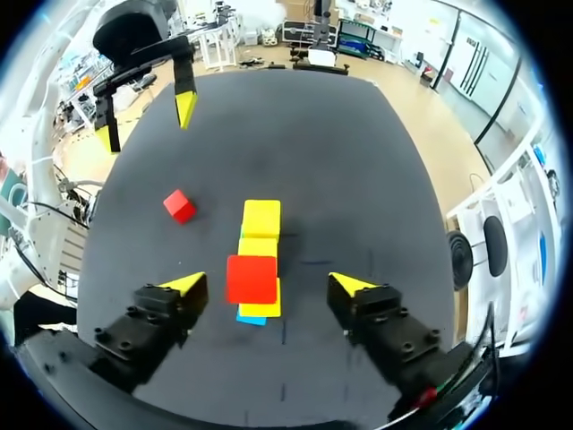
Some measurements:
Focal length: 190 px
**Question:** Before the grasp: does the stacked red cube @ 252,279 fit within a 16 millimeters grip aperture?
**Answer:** No

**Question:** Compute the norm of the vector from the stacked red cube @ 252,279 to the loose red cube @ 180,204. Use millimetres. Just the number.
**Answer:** 172

